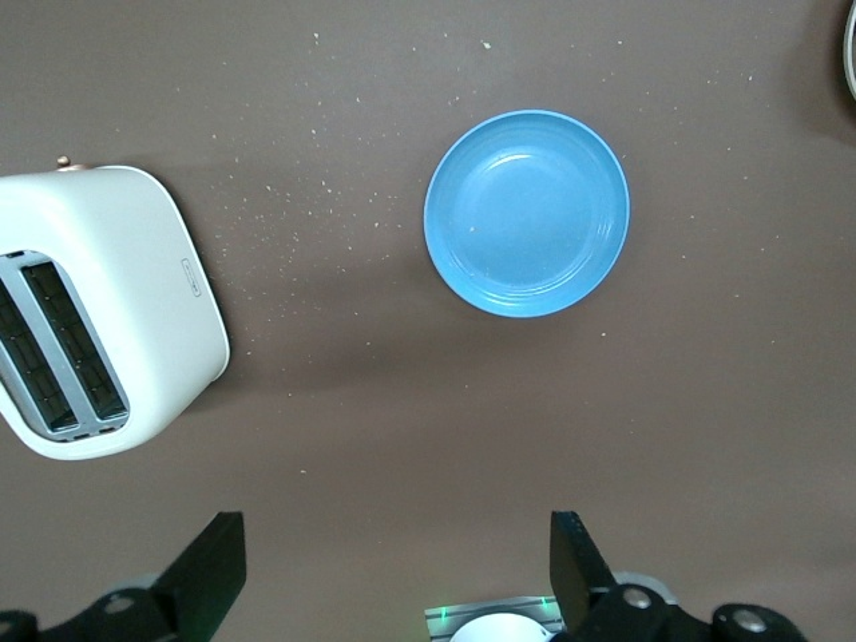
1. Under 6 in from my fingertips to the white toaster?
no
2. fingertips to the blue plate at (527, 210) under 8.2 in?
no
